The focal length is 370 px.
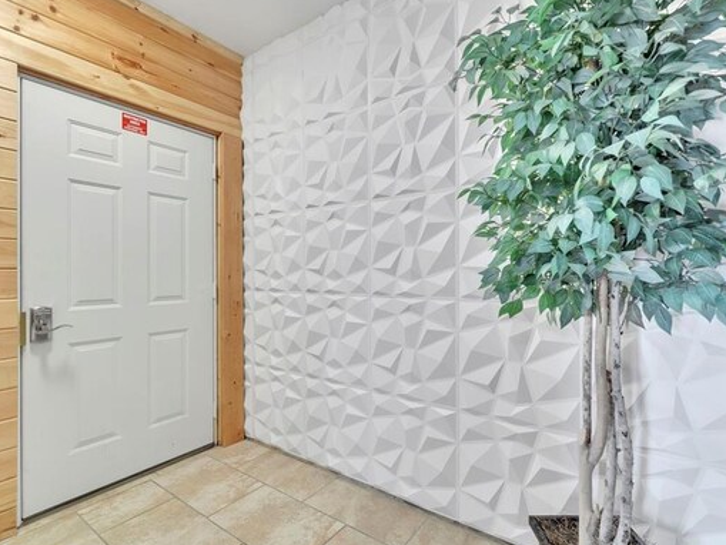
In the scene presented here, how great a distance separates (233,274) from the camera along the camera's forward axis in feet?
9.08

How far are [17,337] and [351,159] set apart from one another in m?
1.85

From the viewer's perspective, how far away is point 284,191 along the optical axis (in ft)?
8.21

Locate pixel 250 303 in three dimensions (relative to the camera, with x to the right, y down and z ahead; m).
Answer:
(-0.79, 0.22, 2.76)

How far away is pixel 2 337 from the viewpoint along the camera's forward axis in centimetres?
188

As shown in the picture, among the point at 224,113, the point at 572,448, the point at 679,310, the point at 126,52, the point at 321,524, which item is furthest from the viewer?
the point at 224,113

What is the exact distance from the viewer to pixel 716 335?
3.74 ft

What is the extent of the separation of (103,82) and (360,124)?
56.1 inches

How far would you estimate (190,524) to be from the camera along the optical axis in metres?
1.87

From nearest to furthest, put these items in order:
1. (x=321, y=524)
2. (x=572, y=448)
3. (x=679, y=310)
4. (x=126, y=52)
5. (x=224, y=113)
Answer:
1. (x=679, y=310)
2. (x=572, y=448)
3. (x=321, y=524)
4. (x=126, y=52)
5. (x=224, y=113)

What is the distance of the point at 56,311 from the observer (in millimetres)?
2062

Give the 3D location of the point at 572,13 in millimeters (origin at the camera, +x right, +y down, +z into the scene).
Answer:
(505, -622, 845)

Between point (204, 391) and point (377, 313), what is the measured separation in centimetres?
145

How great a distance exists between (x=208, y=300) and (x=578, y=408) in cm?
233

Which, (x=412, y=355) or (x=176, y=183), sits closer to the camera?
(x=412, y=355)

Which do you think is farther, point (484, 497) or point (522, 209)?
point (484, 497)

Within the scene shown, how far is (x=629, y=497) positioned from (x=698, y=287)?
0.62m

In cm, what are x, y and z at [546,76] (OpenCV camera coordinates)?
(48, -51, 91)

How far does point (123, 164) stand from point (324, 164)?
1.16 metres

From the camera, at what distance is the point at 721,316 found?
76cm

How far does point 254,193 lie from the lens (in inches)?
107

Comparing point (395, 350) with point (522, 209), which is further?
point (395, 350)

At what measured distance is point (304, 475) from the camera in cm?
225
